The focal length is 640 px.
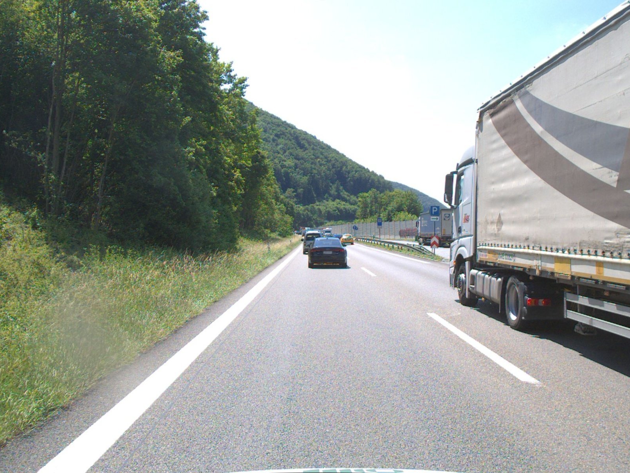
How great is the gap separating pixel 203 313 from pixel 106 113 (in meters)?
17.6

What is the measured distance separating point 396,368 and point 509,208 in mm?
4812

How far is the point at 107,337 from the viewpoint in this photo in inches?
306

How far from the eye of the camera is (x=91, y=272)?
1722cm

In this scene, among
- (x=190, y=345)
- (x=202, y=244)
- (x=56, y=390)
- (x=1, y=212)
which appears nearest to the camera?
(x=56, y=390)

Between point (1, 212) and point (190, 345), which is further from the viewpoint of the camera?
point (1, 212)

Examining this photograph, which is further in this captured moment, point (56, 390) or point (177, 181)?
point (177, 181)

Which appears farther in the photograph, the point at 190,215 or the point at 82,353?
the point at 190,215

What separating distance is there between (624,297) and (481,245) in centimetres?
466

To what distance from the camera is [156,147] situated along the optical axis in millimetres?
26292

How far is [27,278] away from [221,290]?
4831 mm

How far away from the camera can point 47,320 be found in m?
9.38

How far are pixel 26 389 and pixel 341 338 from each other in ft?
16.5

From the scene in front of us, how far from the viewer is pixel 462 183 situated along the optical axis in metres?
14.9

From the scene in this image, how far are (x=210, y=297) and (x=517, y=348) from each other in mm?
7713

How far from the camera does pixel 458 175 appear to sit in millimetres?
14845

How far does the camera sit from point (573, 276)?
8469mm

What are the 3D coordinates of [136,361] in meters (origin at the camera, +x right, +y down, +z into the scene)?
(-2.16, 1.44, 7.69)

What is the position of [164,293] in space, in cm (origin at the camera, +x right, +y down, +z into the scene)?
(-339, 122, 1438)

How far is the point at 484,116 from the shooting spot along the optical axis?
1261 cm

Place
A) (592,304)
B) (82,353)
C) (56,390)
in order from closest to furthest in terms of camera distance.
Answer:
(56,390) < (82,353) < (592,304)

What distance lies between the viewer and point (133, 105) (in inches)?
1027

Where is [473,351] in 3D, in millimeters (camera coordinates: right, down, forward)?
(2158, 1489, 8618)
